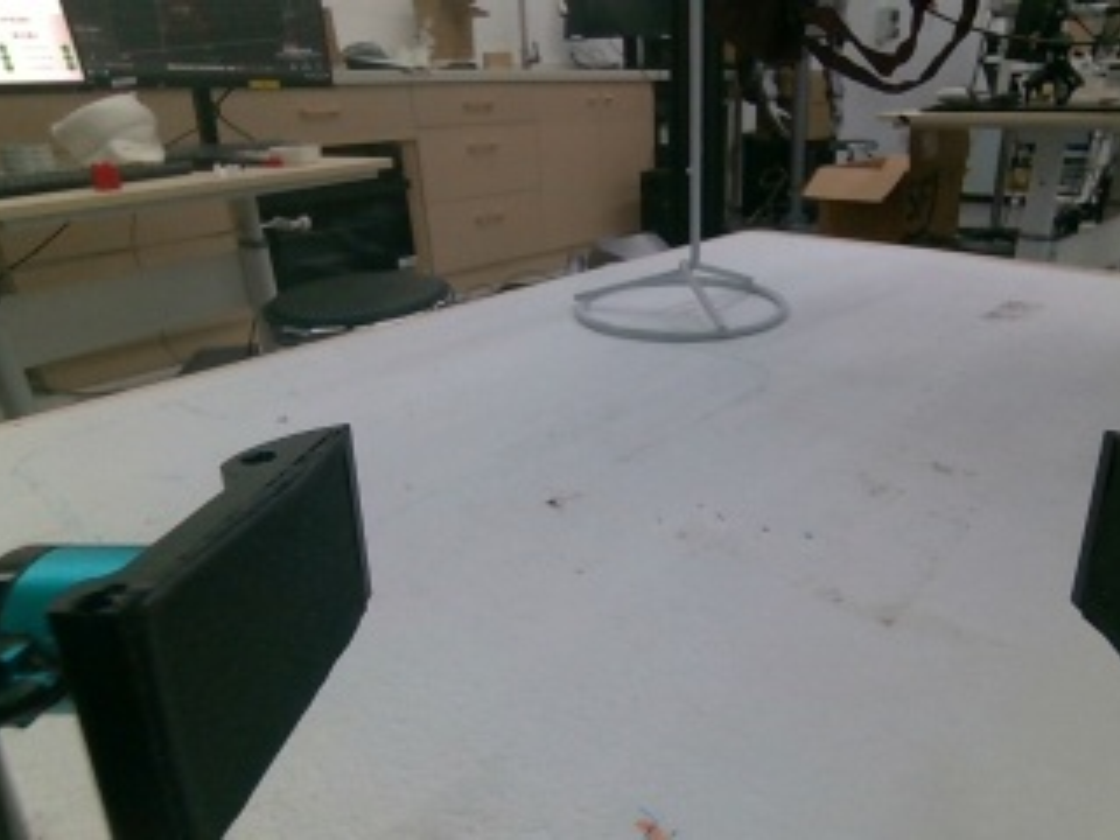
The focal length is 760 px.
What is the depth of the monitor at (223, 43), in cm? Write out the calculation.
Actual span ≈ 51.2 cm
Edge pixels: (78, 43), (323, 43)
Apparent span = 323 - 78 = 245 px
Depth = focal length × actual span / apparent span = 760 × 51.2 / 245 = 158.8 cm
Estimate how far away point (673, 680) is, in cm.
18.6
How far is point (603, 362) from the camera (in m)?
0.406
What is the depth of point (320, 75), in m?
1.837
